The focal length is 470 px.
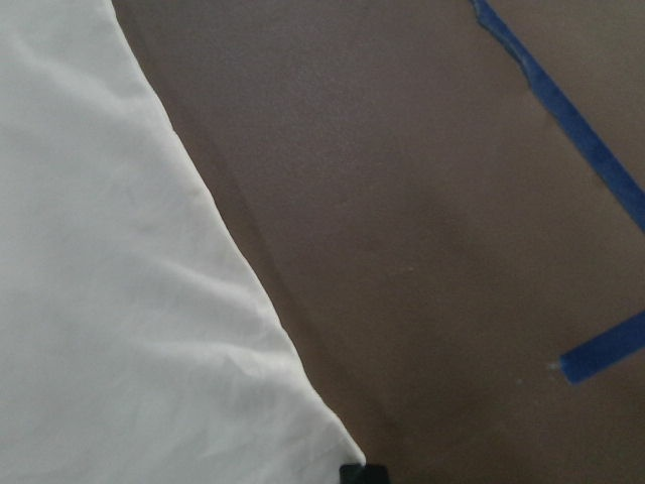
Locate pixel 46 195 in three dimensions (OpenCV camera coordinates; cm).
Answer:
(-12.0, -2.0, 20.1)

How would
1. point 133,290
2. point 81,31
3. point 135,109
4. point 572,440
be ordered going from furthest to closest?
1. point 81,31
2. point 135,109
3. point 133,290
4. point 572,440

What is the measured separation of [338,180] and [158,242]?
77mm

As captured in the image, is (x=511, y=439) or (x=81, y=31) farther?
(x=81, y=31)

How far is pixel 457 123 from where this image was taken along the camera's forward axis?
0.196 meters

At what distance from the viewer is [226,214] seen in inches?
7.63

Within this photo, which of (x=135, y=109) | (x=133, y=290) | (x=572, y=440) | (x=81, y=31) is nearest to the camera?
(x=572, y=440)

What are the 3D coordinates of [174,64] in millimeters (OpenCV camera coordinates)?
(-71, -84, 222)

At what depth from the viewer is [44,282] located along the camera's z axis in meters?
0.189

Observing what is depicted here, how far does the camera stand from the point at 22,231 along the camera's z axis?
0.197 metres

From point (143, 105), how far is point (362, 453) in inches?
6.71

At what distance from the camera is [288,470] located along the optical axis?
0.508 feet

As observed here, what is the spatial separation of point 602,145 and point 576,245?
45mm

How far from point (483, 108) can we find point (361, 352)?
11.4cm

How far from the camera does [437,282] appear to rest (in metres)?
0.175

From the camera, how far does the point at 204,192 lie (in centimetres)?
19.0

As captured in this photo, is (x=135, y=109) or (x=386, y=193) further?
(x=135, y=109)

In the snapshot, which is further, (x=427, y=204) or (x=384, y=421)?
(x=427, y=204)

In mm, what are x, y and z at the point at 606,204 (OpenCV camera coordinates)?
(108, -14, 178)

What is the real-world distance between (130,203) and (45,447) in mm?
97

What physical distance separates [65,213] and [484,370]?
0.586ft

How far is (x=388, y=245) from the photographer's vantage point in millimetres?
182

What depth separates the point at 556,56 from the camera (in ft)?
0.661
